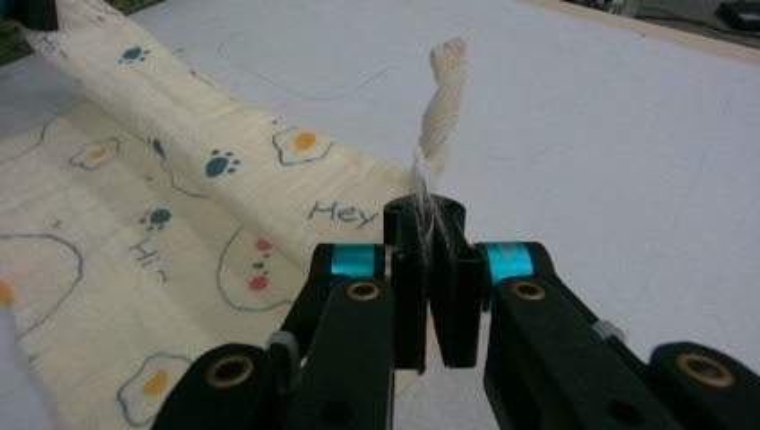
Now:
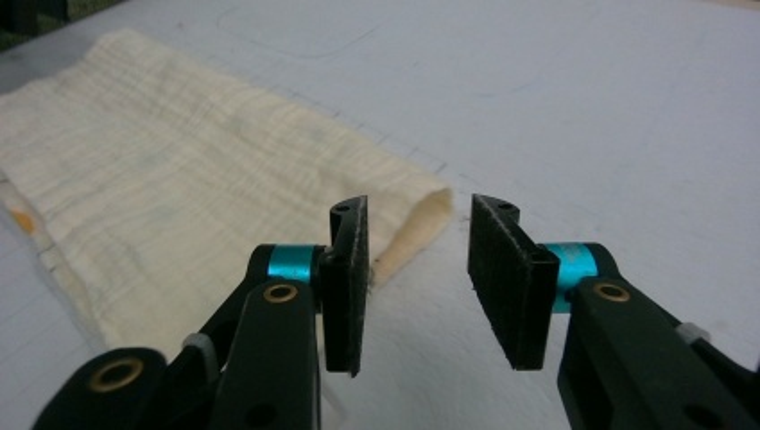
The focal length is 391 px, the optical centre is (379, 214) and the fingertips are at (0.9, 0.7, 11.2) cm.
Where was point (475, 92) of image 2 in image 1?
[494, 155]
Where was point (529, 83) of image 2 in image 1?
[550, 148]
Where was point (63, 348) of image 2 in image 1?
out of view
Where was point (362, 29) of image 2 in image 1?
[373, 69]
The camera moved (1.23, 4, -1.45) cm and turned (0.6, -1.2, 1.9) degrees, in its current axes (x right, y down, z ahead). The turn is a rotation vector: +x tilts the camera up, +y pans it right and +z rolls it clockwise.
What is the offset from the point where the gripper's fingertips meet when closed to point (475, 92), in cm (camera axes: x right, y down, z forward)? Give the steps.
Same point in image 1: (494, 155)
Lens distortion: small
With the camera's turn undone = (494, 155) rotated by (-0.6, 1.2, -1.9) degrees = (501, 155)
Parallax in y = 155 - 92 = 63 px
Pixels from centre = 155 - 214 = -59 px
Depth = (focal length · move down - pixels from centre · move ahead) / parallax = (391 · 4 - (-59) · (-1.45)) / 63 = (1564 - 85.55) / 63 = 1478.45 / 63 = 23.5 cm
Right of the camera = (x - centre x) · depth / focal length = (475 - 379) · 23.5 / 391 = 5.8 cm
Down from the camera = (y - centre y) · depth / focal length = (92 - 214) · 23.5 / 391 = -7.3 cm
From the fingertips = (right, down, depth) - fingertips = (5.8, -7.3, 23.5) - (0.9, 0.7, 11.2) = (4.9, -8.0, 12.3) cm
Between the fingers? no
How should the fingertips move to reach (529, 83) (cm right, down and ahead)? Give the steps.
Same point in image 1: (550, 148)
Lens distortion: small
With the camera's turn undone = (550, 148) rotated by (-0.6, 1.2, -1.9) degrees = (557, 146)
Parallax in y = 146 - 83 = 63 px
Pixels from centre = 146 - 214 = -68 px
Depth = (focal length · move down - pixels from centre · move ahead) / parallax = (391 · 4 - (-68) · (-1.45)) / 63 = (1564 - 98.6) / 63 = 1465.4 / 63 = 23.3 cm
Right of the camera = (x - centre x) · depth / focal length = (529 - 379) · 23.3 / 391 = 8.9 cm
Down from the camera = (y - centre y) · depth / focal length = (83 - 214) · 23.3 / 391 = -7.8 cm
From the fingertips = (right, down, depth) - fingertips = (8.9, -7.8, 23.3) - (0.9, 0.7, 11.2) = (8.0, -8.5, 12.1) cm
Between the fingers? no
